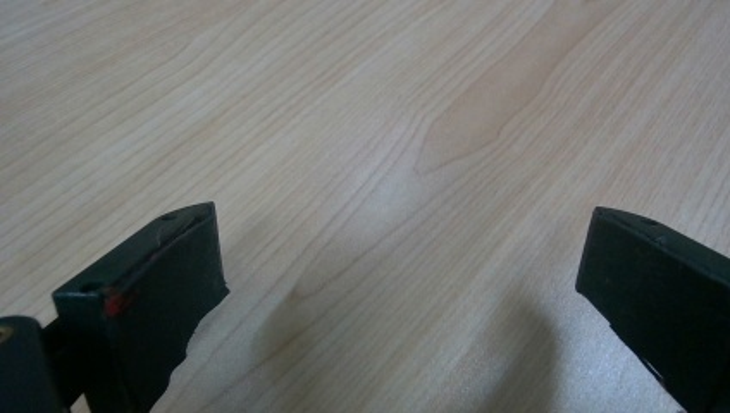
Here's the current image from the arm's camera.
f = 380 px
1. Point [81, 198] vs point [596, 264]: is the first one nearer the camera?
no
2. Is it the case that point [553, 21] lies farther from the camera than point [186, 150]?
yes
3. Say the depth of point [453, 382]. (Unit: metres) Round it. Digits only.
0.10
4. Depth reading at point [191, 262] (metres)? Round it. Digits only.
0.08
